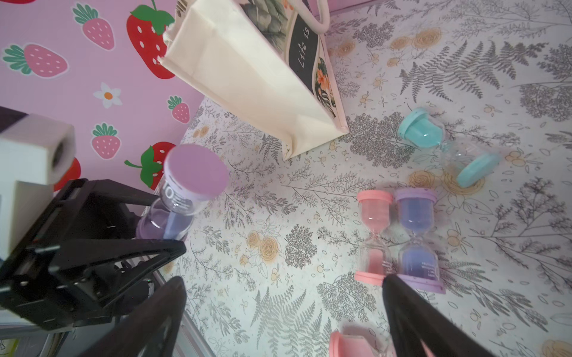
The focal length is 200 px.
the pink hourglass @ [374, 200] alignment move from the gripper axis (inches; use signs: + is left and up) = -4.5, -2.1
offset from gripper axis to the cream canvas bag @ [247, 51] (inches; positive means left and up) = 1.7, 4.1
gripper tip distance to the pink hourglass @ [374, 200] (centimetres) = 19.9
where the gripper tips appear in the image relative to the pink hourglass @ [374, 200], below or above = below
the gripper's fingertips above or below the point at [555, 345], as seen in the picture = above
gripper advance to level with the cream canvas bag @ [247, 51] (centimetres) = 21.2
